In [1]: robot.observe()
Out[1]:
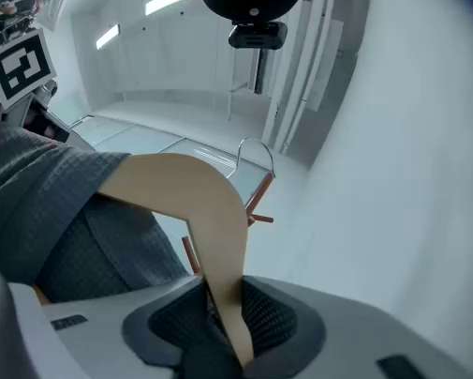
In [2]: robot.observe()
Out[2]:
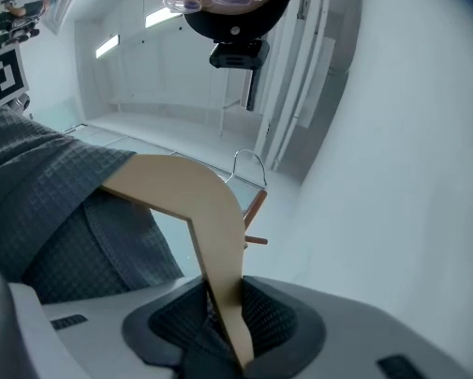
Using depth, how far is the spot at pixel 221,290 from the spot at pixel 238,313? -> ~3.0 cm.
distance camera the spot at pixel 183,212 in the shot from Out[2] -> ~9.3 cm.
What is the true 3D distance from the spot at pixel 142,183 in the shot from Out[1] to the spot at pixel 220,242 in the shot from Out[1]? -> ~7.1 cm.
